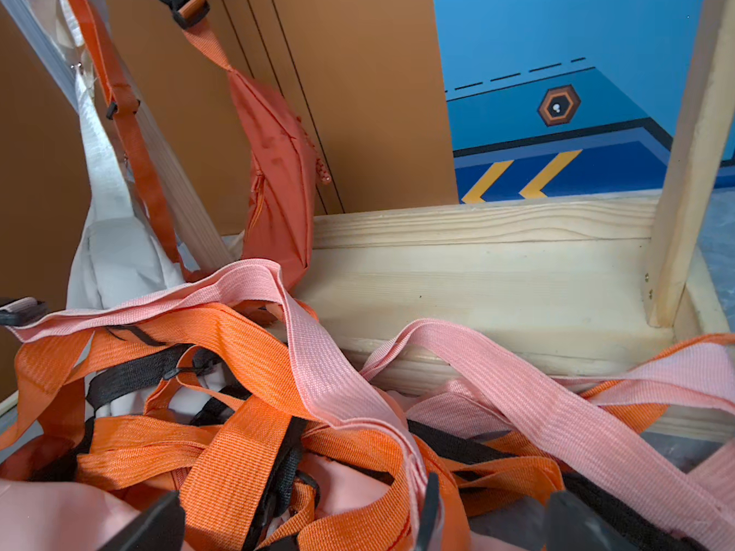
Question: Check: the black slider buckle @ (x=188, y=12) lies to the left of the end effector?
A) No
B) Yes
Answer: B

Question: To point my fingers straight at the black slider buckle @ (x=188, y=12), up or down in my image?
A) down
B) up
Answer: B

